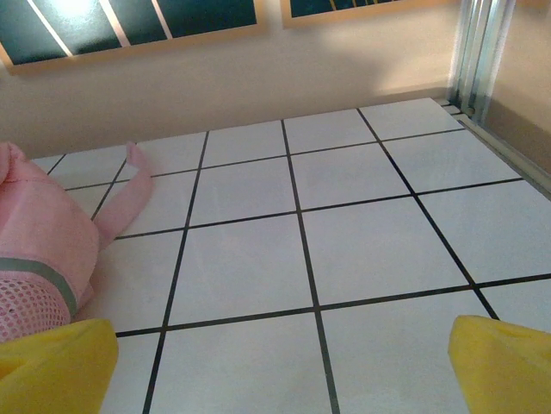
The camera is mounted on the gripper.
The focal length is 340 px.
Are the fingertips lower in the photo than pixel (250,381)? No.
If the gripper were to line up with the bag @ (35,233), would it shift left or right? Easy: left.
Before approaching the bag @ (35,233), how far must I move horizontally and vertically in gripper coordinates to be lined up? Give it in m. It's 0.145 m to the left and 0.029 m down in the gripper's frame.
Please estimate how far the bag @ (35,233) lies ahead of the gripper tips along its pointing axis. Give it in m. 0.105 m more.
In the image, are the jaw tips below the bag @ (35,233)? Yes.
